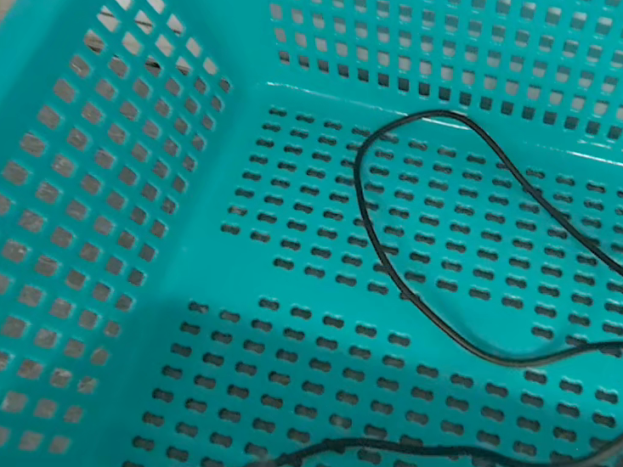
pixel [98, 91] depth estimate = 255 millimetres.
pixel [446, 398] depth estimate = 242 millimetres.
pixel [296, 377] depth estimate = 259 millimetres.
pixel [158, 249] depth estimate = 279 millimetres.
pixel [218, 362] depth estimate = 272 millimetres.
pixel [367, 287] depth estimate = 266 millimetres.
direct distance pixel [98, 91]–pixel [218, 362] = 118 millimetres.
